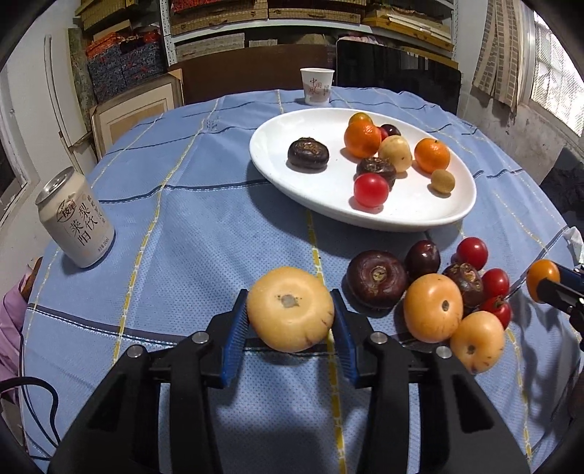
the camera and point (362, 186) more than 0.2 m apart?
no
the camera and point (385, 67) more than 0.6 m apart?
yes
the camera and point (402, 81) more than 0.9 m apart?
yes
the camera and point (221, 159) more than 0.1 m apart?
yes
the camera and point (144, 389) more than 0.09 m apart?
no
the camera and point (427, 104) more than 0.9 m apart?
no
